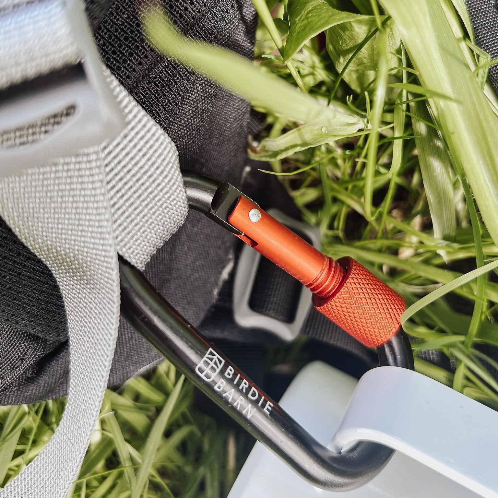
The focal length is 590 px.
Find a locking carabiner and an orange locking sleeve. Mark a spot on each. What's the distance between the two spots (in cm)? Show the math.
Locking carabiner: at (231, 378), depth ≈ 12.8 cm
Orange locking sleeve: at (325, 277), depth ≈ 13.5 cm
Difference across the image ≈ 3.0 cm
Depth difference = 13.5 - 12.8 = 0.7 cm
Straight-line distance = sqrt(difference across the image^2 + depth difference^2) = sqrt(3.0^2 + 0.7^2) = 3.1 cm
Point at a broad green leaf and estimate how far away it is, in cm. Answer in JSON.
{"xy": [241, 76], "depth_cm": 11.0}
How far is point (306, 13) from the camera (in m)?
0.123
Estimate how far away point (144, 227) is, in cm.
11.7
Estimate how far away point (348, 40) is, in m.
0.135
